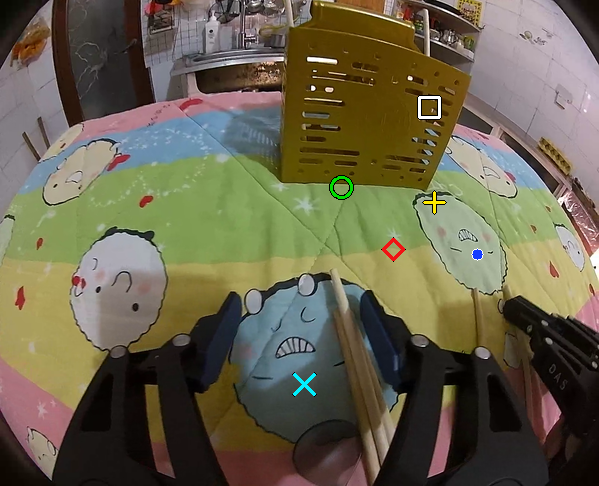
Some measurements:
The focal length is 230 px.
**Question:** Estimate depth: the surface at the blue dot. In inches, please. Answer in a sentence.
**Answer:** The surface at the blue dot has a depth from the camera of 6.2 inches.

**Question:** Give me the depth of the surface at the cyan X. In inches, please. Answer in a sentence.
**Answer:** The range from the camera to the surface at the cyan X is 3.9 inches.

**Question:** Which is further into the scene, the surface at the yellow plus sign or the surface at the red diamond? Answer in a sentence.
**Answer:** Between the surface at the yellow plus sign and the surface at the red diamond, the one lying at greater depth is the surface at the yellow plus sign.

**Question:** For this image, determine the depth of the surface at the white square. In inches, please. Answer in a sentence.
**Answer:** The surface at the white square is at a depth of 5.6 inches.

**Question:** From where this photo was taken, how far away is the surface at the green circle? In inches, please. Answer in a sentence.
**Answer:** Looking through the camera, the surface at the green circle is about 7.6 inches away.

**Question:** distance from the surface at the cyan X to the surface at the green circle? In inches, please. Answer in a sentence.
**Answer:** The Euclidean distance from the surface at the cyan X to the surface at the green circle measures 6.0 inches.

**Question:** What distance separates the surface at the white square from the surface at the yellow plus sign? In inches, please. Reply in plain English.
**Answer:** Straight-line distance, the surface at the white square to the surface at the yellow plus sign: 3.5 inches.

